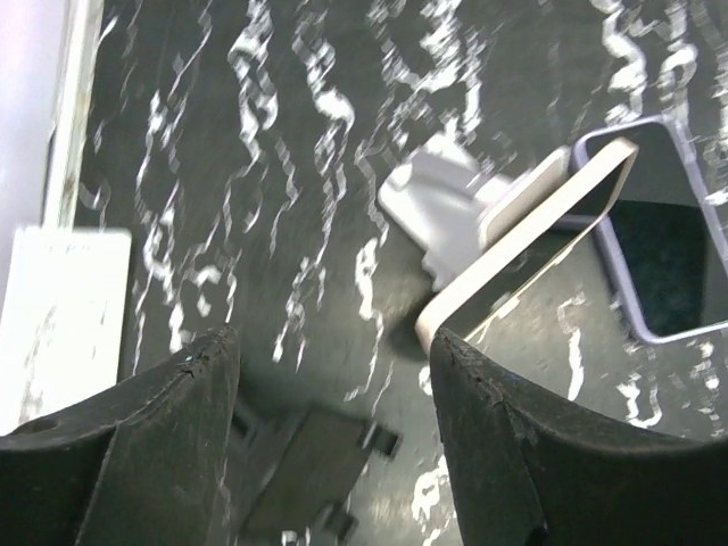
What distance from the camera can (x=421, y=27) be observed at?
37.1cm

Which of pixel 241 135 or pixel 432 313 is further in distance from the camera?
pixel 241 135

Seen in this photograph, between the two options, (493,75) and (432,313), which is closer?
(432,313)

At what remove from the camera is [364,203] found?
0.34 m

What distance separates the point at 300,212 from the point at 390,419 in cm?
15.2

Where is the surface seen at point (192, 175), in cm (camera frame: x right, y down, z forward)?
(-12.1, -6.8, 34.1)

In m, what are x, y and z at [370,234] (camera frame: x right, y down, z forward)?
(0.004, -0.026, 0.342)

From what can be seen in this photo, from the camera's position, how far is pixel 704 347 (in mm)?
343

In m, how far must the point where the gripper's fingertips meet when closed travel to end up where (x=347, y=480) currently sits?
0.18

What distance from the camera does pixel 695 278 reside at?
0.34 m

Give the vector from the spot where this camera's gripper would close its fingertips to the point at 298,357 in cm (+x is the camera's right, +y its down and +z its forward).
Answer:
(-3.4, 3.7, 17.6)

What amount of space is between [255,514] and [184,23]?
0.34 m

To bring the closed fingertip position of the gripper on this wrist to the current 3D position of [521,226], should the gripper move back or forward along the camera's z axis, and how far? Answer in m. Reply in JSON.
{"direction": "forward", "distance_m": 0.107}

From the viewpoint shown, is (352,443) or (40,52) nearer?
(352,443)

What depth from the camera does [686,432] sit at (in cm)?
33.3

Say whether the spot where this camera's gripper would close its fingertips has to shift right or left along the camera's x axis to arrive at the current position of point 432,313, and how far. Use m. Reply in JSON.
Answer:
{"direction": "right", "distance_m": 0.044}

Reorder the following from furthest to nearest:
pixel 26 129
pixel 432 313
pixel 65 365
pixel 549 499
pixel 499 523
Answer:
pixel 26 129 > pixel 65 365 > pixel 432 313 > pixel 499 523 > pixel 549 499

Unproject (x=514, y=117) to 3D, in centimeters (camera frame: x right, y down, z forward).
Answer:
(10.9, -11.3, 36.3)

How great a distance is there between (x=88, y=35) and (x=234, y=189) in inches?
6.52

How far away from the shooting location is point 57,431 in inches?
2.65

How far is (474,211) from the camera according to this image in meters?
0.29

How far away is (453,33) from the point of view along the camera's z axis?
372 millimetres

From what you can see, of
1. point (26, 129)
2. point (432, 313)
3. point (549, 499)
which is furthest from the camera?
point (26, 129)

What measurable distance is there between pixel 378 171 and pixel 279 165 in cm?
7.0

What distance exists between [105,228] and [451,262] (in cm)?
23.8

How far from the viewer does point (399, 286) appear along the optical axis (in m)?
0.34

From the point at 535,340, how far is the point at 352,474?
0.15 m
